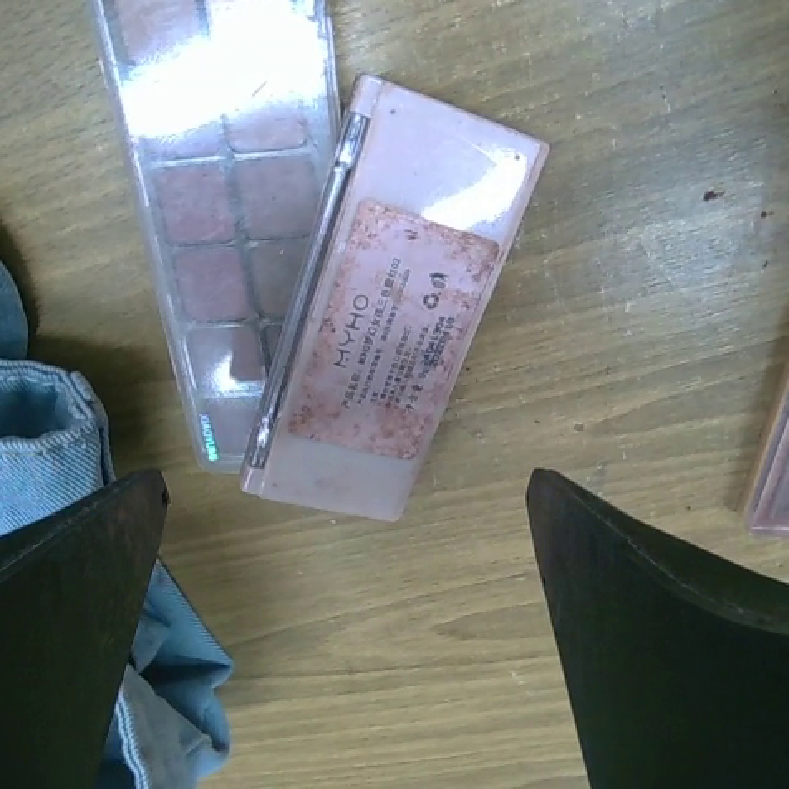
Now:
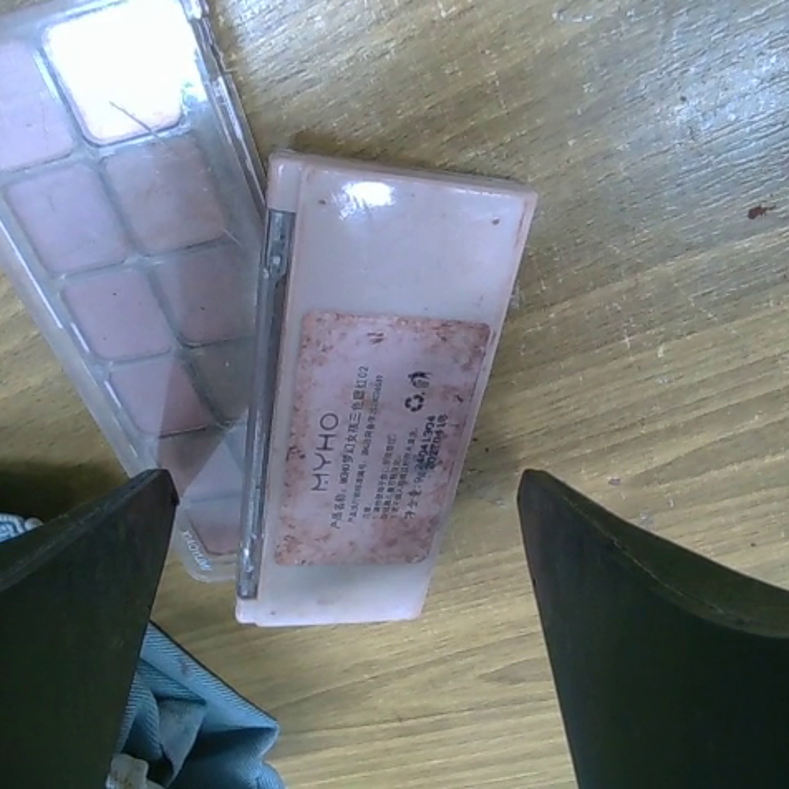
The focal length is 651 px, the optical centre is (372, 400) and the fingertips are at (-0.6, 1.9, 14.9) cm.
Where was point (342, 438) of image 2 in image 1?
[368, 321]
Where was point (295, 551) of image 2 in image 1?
[308, 423]
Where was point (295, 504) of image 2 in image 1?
[318, 376]
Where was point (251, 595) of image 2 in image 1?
[259, 465]
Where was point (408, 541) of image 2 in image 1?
[403, 435]
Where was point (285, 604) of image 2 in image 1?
[288, 478]
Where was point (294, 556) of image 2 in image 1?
[305, 428]
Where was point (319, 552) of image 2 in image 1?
[327, 429]
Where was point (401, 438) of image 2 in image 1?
[415, 332]
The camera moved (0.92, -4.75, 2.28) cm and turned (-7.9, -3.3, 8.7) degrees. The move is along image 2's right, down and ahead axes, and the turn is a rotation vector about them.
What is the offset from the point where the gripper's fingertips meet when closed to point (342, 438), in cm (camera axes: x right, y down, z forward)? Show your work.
In image 1: (368, 321)
Lens distortion: small
With the camera's turn undone = (368, 321) rotated by (7.9, 3.3, -8.7) degrees = (387, 227)
Shift in y = 227 − 438 = -211 px
Pixels from centre = 227 − 400 = -173 px
Depth = (focal length × move down − pixels from centre × move ahead) / shift = (651 × (-4.75) − (-173) × 2.28) / (-211) = (-3092.25 − (-394.44)) / (-211) = -2697.81 / (-211) = 12.8 cm
Right of the camera = (x − centre x) × depth / focal length = (342 − 372) × 12.8 / 651 = -0.6 cm
Down from the camera = (y − centre y) × depth / focal length = (438 − 400) × 12.8 / 651 = 0.7 cm
From the fingertips = (right, down, depth) − fingertips = (-0.6, 0.7, 12.8) − (-0.6, 1.9, 14.9) = (0.0, -1.2, -2.1) cm
Between the fingers? no
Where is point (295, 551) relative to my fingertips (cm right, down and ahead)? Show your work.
In image 1: (308, 423)
Lens distortion: small
With the camera's turn undone = (308, 423) rotated by (7.9, 3.3, -8.7) degrees = (343, 340)
Shift in y = 340 − 551 = -211 px
Pixels from centre = 340 − 400 = -60 px
Depth = (focal length × move down − pixels from centre × move ahead) / shift = (651 × (-4.75) − (-60) × 2.28) / (-211) = (-3092.25 − (-136.8)) / (-211) = -2955.45 / (-211) = 14.0 cm
Right of the camera = (x − centre x) × depth / focal length = (295 − 372) × 14.0 / 651 = -1.7 cm
Down from the camera = (y − centre y) × depth / focal length = (551 − 400) × 14.0 / 651 = 3.2 cm
From the fingertips = (right, down, depth) − fingertips = (-1.7, 3.2, 14.0) − (-0.6, 1.9, 14.9) = (-1.1, 1.3, -0.9) cm
Between the fingers? yes
